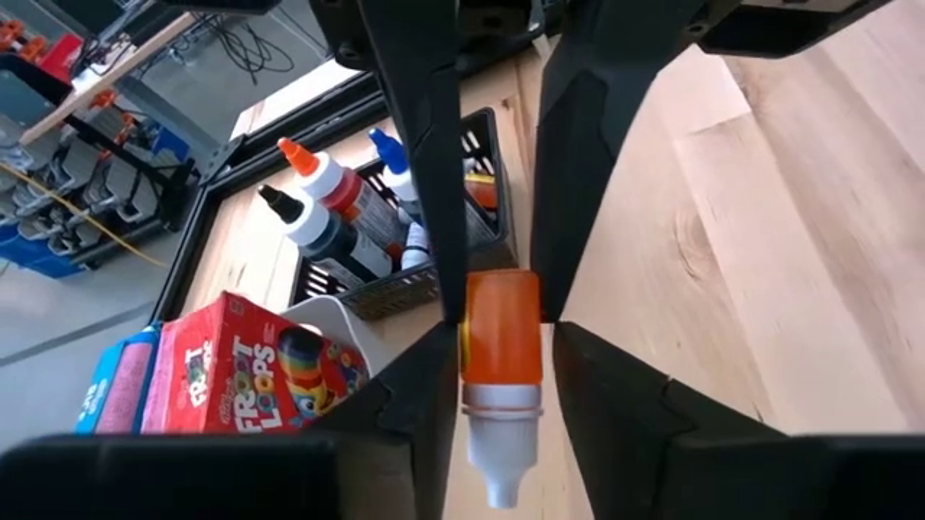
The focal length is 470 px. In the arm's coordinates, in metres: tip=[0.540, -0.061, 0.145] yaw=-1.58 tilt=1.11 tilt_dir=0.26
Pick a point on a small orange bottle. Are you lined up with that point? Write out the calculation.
Small orange bottle: pixel (499, 331)
Where the gripper would land if lowered vertically: (509, 345)
Offset right in the picture ~ 0.003 m
Offset up in the picture ~ -0.004 m
Picture right, in the arm's axes = (cos(yaw), sin(yaw)) = (cos(-1.58), sin(-1.58)) = (-0.009, -1.000)
Picture up, in the arm's axes = (-sin(yaw), cos(yaw)) = (1.000, -0.009)
Move = offset right * picture right + offset up * picture up = 0.003 * (-0.009, -1.000) + (-0.004) * (1.000, -0.009) = (-0.004, -0.003) m
Goal = tip + move = (0.540, -0.061) + (-0.004, -0.003) = (0.536, -0.064) m
Distance to move = sqrt((-0.004)**2 + (-0.003)**2) = 0.005 m
Lined up (within 0.02 m)? 0.005 < 0.02, so yes
